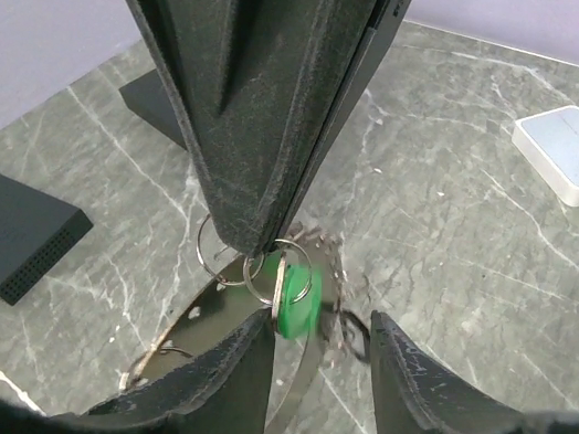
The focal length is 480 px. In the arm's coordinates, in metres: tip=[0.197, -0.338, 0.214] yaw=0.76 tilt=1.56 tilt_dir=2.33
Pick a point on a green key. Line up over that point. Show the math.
Green key: pixel (294, 305)
Spot straight below the gripper: (321, 319)
Offset right in the image ≈ -0.007 m
Offset up in the image ≈ 0.000 m
Image right, in the arm's axes = (cos(yaw), sin(yaw)) = (cos(0.76), sin(0.76)) = (0.725, 0.689)
Image up, in the arm's axes = (-sin(yaw), cos(yaw)) = (-0.689, 0.725)
Move = offset right * image right + offset up * image up = -0.007 * (0.725, 0.689) + 0.000 * (-0.689, 0.725) = (-0.005, -0.005) m
New position = tip + move = (0.197, -0.338) + (-0.005, -0.005) = (0.192, -0.343) m
Distance to move = sqrt((-0.005)^2 + (-0.005)^2) = 0.007 m
Lined up to begin with (within 0.02 m)? 0.007 < 0.02, so yes
